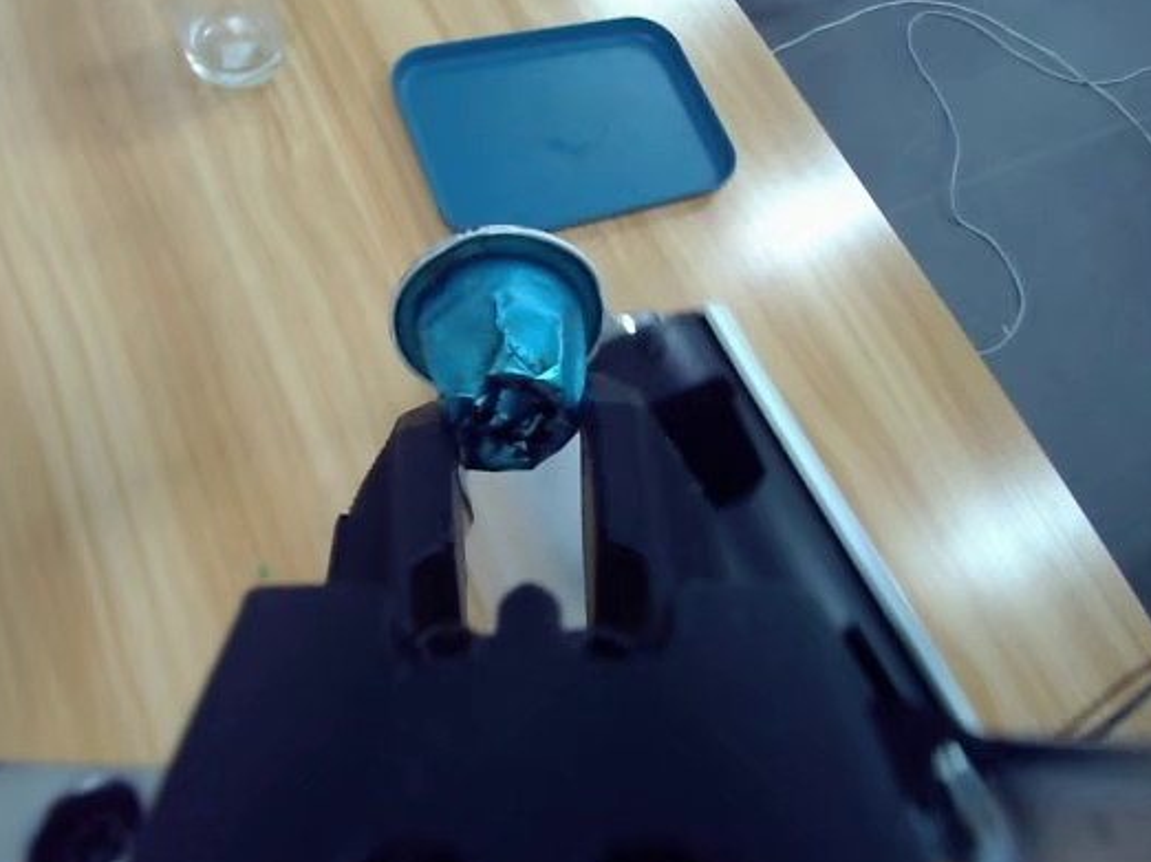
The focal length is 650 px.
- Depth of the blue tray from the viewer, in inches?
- Approx. 19.5 inches
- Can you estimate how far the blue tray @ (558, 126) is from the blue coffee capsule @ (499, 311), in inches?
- Approx. 17.2 inches
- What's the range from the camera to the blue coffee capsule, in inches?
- Approx. 4.5 inches
